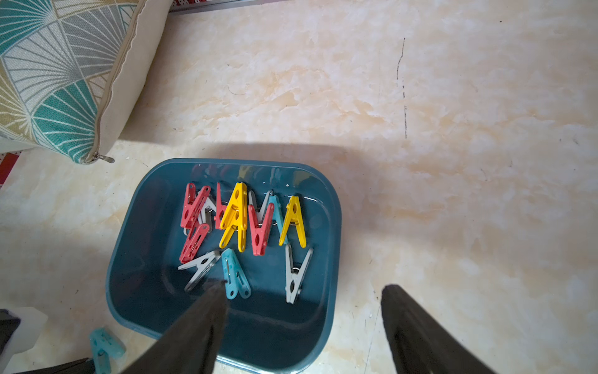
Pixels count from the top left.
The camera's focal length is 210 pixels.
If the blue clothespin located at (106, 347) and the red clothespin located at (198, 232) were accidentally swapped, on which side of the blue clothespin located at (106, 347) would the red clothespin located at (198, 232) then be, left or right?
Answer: left
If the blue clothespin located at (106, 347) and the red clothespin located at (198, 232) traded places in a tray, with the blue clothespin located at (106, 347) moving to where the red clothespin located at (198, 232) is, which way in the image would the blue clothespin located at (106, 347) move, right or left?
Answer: right
